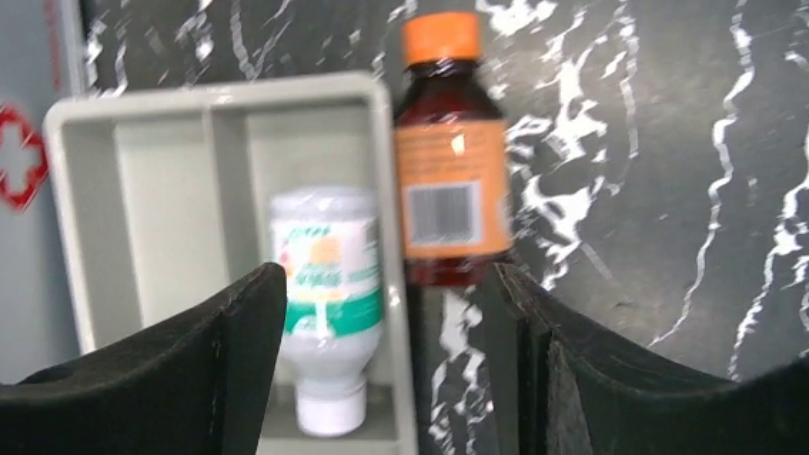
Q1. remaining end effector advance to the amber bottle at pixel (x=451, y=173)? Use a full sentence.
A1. Along the tool axis, the amber bottle at pixel (x=451, y=173) sits beyond the tool tip by 0.055 metres.

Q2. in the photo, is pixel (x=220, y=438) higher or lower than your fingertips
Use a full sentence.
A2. Pixel (x=220, y=438) is lower in the photo.

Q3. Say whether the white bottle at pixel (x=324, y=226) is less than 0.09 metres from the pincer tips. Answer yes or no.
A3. Yes.

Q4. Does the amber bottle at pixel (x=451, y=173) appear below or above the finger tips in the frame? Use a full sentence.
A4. In the frame, the amber bottle at pixel (x=451, y=173) is above the finger tips.

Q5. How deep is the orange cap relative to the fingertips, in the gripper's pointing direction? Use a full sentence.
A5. Only counting the approach direction, the orange cap is forward of the fingertip plane by 0.094 metres.

